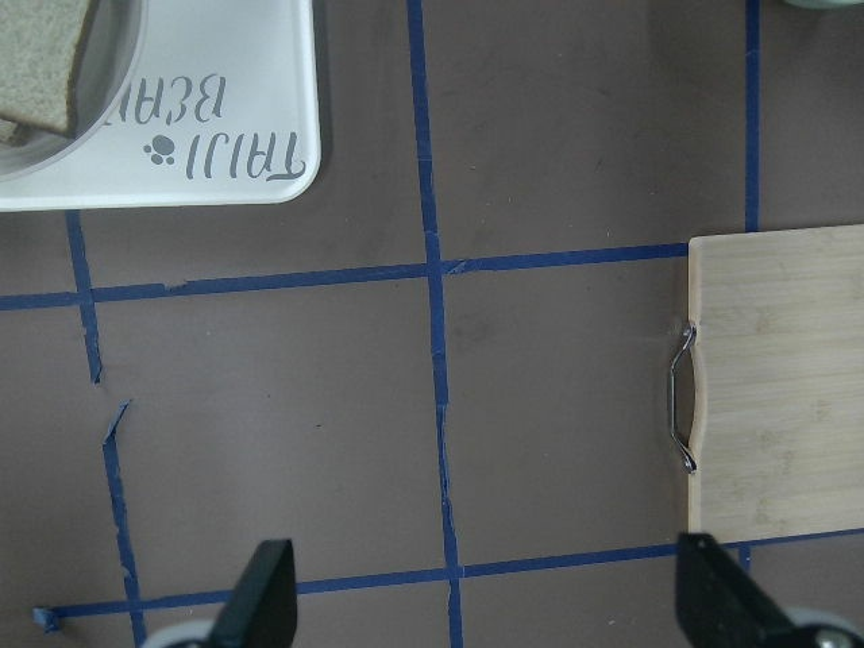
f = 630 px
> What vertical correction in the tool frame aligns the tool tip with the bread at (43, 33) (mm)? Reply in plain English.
The vertical component of the bread at (43, 33)'s offset from the gripper axis, in the wrist image, is 204 mm up.
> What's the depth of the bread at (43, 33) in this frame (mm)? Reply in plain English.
The camera sees the bread at (43, 33) at a depth of 365 mm.
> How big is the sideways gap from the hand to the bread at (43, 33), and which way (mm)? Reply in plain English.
The sideways correction needed to align the end effector with the bread at (43, 33) is 242 mm to the left.
